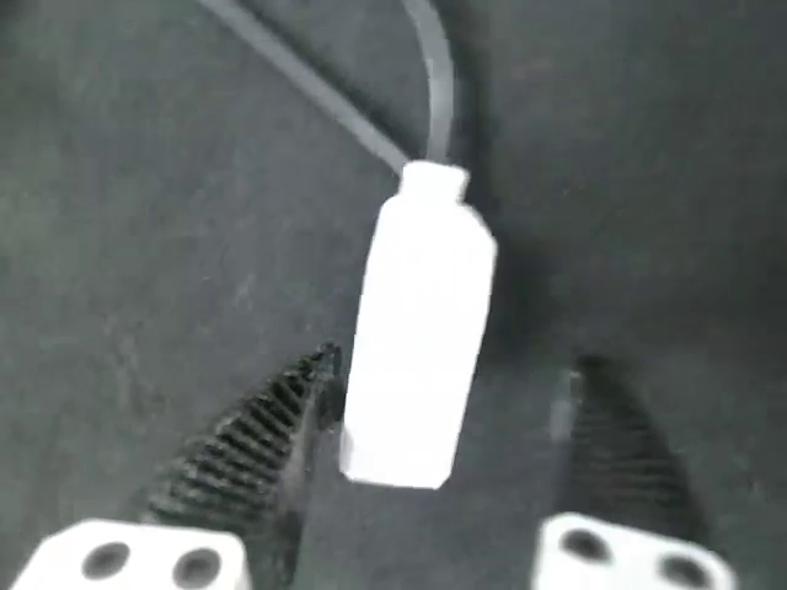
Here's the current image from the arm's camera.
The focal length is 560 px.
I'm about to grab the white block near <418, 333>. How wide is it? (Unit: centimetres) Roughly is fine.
2
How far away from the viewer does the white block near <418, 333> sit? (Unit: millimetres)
98
